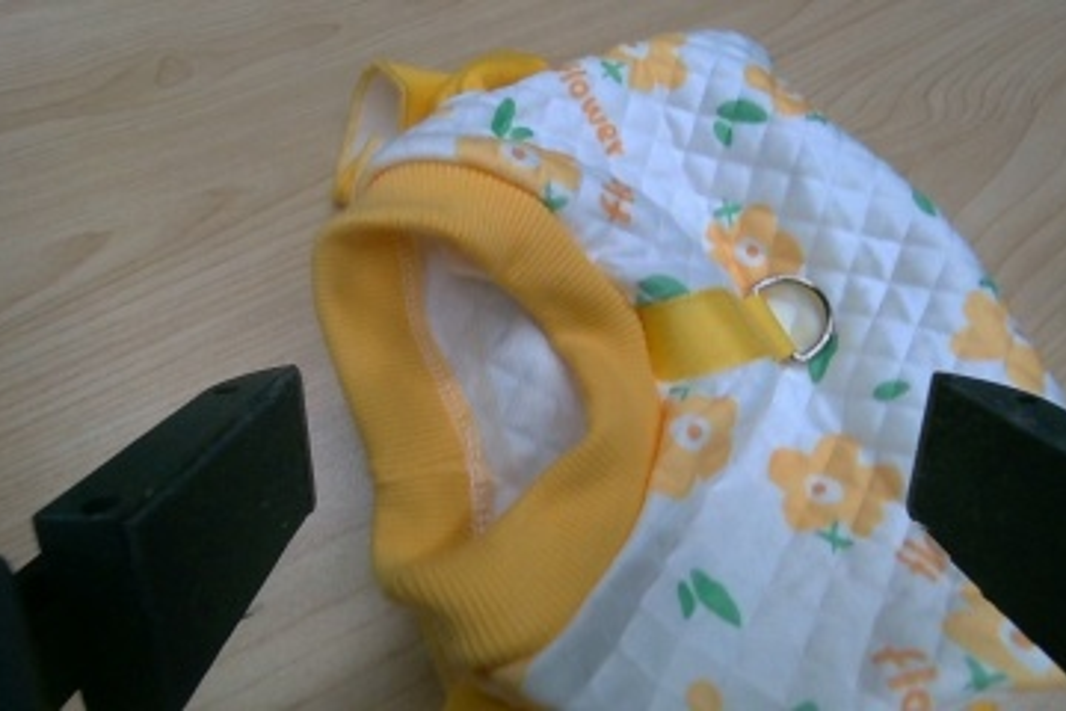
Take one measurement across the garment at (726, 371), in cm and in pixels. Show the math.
True size ≈ 16.3 cm
Edges: (339, 376), (1041, 368)
Size in pixels = √((1041 - 339)² + (376 - 368)²) = 702 px
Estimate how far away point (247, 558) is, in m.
0.075
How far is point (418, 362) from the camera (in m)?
0.152
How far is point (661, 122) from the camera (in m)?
0.188
